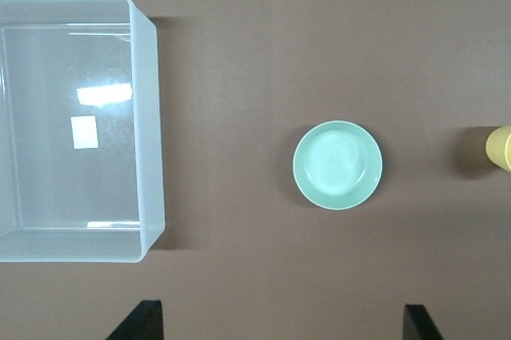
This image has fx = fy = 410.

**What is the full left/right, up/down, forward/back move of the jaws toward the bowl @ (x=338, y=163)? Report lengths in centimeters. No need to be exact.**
Right 5 centimetres, up 4 centimetres, forward 43 centimetres.

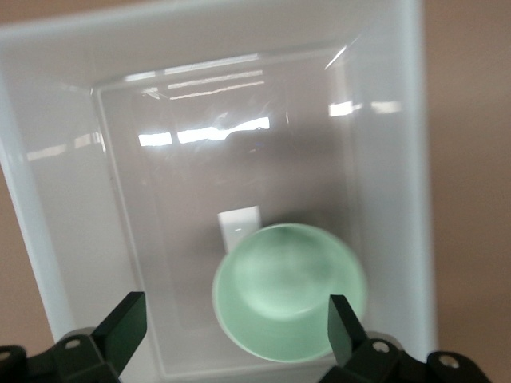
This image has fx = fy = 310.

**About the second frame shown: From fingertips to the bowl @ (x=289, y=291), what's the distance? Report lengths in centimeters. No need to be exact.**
14 centimetres.

